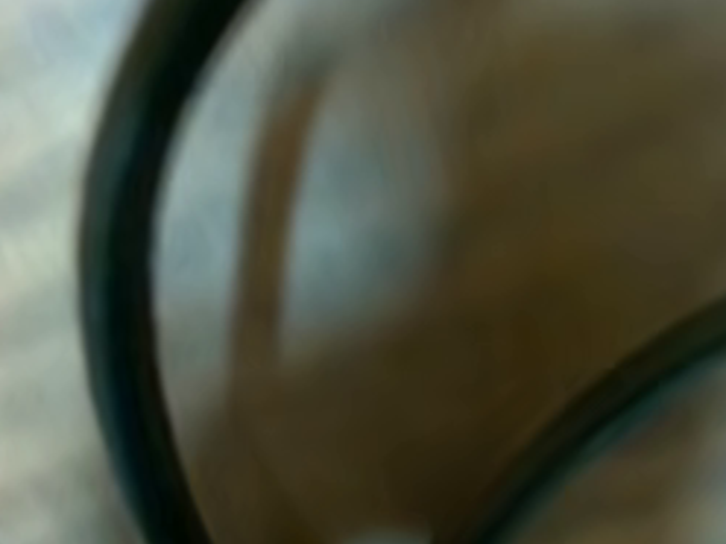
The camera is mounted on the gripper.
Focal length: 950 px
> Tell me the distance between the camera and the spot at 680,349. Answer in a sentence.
In this image, the depth of the spot at 680,349 is roughly 0.086 metres.
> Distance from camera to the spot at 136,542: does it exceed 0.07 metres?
Yes.
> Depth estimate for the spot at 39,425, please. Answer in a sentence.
From the lens, the spot at 39,425 is about 0.095 metres away.
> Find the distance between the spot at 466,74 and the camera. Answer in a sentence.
The image puts the spot at 466,74 at a depth of 0.083 metres.
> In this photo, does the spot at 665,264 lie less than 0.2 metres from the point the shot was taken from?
Yes.
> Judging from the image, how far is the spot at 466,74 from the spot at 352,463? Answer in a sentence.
The segment joining the spot at 466,74 and the spot at 352,463 has a length of 0.038 metres.
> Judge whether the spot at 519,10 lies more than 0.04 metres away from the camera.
Yes.
